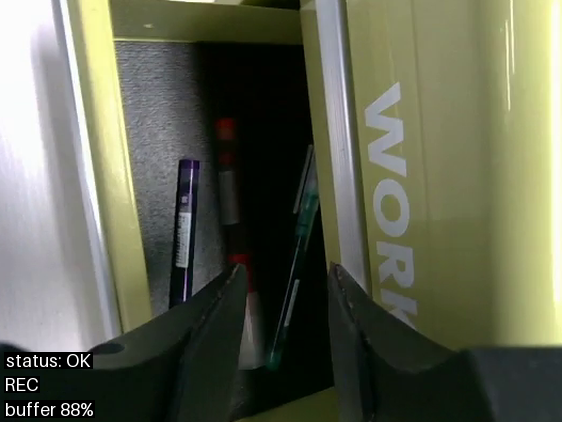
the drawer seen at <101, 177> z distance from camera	16.8 cm.
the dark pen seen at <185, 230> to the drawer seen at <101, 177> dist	8.3 cm.
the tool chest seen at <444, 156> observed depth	10.3 cm.
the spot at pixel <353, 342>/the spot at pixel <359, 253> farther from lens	The spot at pixel <359, 253>.
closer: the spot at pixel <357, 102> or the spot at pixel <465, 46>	The spot at pixel <465, 46>.
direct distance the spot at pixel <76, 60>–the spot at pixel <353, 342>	14.8 cm.
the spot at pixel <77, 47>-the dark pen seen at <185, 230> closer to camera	The spot at pixel <77, 47>.
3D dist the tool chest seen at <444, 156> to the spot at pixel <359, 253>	4.9 cm.
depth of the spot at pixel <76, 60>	16.3 cm.
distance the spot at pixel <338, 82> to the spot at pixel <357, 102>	1.1 cm.
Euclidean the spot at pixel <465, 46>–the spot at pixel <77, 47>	13.8 cm.
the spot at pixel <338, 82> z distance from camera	13.7 cm.
